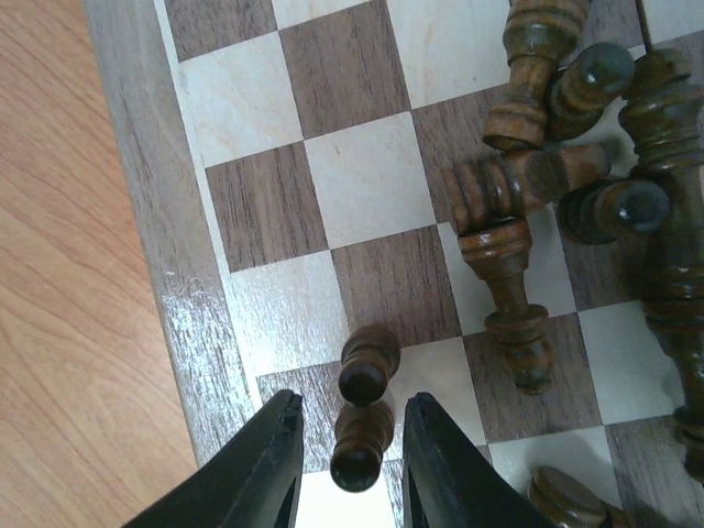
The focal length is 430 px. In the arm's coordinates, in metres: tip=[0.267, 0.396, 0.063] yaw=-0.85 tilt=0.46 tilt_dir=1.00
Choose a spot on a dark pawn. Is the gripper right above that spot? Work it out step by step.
Dark pawn: at (360, 452)
Going straight down, the gripper lands at: (358, 408)
Error right in the picture ≈ 0.002 m
Error up in the picture ≈ -0.006 m
Picture right, in the arm's axes = (cos(yaw), sin(yaw)) = (cos(-0.85), sin(-0.85)) = (0.660, -0.751)
Picture up, in the arm's axes = (-sin(yaw), cos(yaw)) = (0.751, 0.660)
Move = error right · picture right + error up · picture up = 0.002 · (0.660, -0.751) + (-0.006) · (0.751, 0.660) = (-0.003, -0.005) m
Target = tip + move = (0.267, 0.396) + (-0.003, -0.005) = (0.264, 0.391) m
Distance to move = √((-0.003)² + (-0.005)²) = 0.006 m
Lined up (within 0.02 m)? 0.006 < 0.02, so yes
